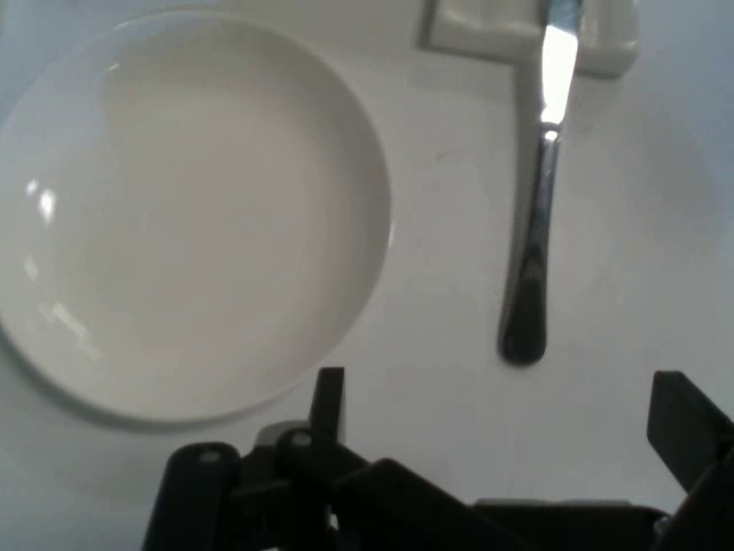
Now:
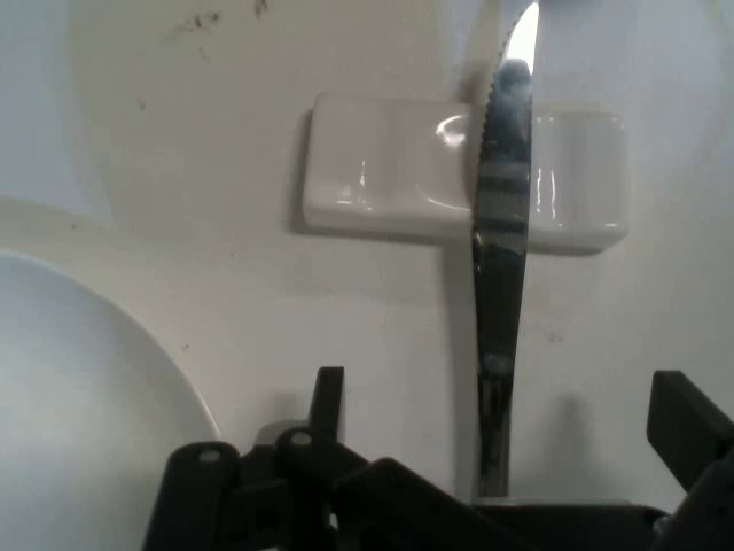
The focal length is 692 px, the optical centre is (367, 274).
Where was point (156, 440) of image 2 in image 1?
[331, 157]
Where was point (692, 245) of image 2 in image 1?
[679, 81]
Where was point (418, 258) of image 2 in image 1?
[499, 72]
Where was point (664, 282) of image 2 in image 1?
[660, 102]
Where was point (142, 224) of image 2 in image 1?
[321, 33]
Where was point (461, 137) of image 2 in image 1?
out of view
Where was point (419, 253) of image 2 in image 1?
[500, 69]
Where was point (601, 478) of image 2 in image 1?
[610, 219]
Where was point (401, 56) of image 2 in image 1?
out of view
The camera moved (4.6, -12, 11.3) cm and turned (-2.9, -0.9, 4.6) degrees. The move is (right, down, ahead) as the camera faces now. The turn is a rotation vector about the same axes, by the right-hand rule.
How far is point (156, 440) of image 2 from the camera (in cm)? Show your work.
Match in image 1: (331, 157)
Lens distortion: small
With the camera's turn undone = (331, 157) rotated by (2.9, 0.9, -4.6) degrees = (331, 124)
Parallax in y = 124 - 440 = -316 px
Pixels from centre = 124 - 274 = -150 px
Depth = (focal length · move down - pixels from centre · move ahead) / parallax = (692 · (-12) - (-150) · 11.3) / (-316) = (-8304 - (-1695)) / (-316) = -6609 / (-316) = 20.9 cm
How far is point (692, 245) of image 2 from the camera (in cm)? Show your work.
Match in image 1: (679, 81)
Lens distortion: small
With the camera's turn undone = (679, 81) rotated by (2.9, 0.9, -4.6) degrees = (679, 16)
Parallax in y = 16 - 245 = -229 px
Pixels from centre = 16 - 274 = -258 px
Depth = (focal length · move down - pixels from centre · move ahead) / parallax = (692 · (-12) - (-258) · 11.3) / (-229) = (-8304 - (-2915.4)) / (-229) = -5388.6 / (-229) = 23.5 cm
